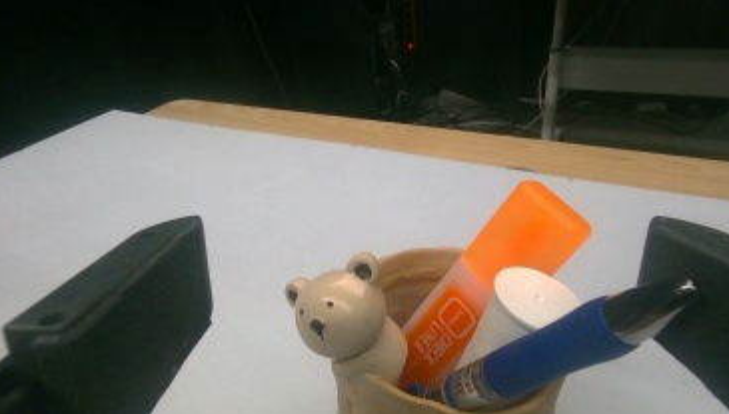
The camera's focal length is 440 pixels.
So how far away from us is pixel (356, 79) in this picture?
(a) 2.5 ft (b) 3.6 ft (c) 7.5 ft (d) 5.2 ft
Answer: (d)
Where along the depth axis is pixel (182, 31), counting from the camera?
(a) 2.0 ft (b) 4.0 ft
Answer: (b)
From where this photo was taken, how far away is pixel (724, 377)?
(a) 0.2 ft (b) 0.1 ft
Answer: (a)
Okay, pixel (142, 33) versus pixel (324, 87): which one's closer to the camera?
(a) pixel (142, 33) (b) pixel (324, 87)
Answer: (a)
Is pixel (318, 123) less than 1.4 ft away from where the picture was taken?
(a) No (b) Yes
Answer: (a)
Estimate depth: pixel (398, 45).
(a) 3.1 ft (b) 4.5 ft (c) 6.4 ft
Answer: (c)
